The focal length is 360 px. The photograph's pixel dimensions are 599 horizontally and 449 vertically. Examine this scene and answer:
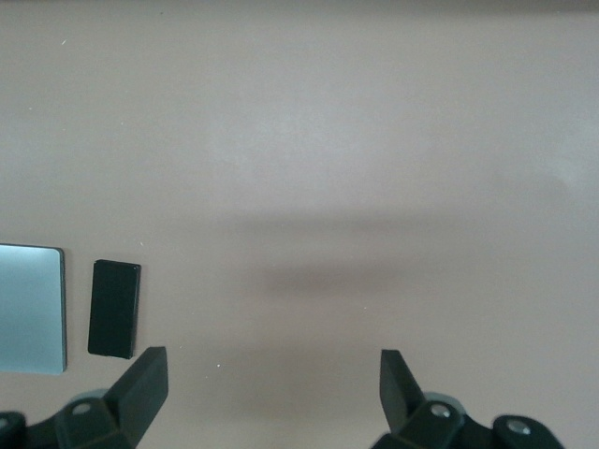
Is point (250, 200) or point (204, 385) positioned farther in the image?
point (204, 385)

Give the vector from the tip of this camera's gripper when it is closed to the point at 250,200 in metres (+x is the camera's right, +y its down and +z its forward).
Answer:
(-0.069, -0.099, 0.396)

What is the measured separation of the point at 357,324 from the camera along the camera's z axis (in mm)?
584

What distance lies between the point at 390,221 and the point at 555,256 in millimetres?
269

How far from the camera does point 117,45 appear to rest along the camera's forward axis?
1.743ft

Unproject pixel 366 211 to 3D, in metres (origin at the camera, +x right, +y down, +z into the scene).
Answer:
(0.099, -0.022, 0.560)

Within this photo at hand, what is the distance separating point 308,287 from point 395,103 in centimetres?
31.1

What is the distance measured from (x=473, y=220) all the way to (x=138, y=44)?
570 millimetres

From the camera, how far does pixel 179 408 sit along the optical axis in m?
0.607

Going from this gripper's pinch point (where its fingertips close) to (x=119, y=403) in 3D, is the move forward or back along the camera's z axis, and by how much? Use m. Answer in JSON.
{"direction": "back", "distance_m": 0.051}

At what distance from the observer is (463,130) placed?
21.35 inches

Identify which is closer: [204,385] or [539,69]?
[539,69]

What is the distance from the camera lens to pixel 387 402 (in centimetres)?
13.6

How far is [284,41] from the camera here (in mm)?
528

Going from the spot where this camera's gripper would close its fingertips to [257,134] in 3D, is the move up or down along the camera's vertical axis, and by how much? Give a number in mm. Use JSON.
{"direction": "up", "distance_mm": 198}

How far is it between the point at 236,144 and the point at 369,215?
23.0cm

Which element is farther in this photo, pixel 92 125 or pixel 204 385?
pixel 204 385

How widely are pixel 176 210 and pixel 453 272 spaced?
44.6 centimetres

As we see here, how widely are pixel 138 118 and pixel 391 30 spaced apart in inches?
15.64

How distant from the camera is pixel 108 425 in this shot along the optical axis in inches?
4.05

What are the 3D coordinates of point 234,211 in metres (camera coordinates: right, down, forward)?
(-0.104, -0.022, 0.562)

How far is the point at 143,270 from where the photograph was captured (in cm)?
57.6

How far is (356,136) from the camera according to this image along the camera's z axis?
1.788ft

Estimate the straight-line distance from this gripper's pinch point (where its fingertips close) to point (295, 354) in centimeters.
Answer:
45.4

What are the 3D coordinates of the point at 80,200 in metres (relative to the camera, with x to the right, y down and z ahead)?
(-0.347, -0.040, 0.562)
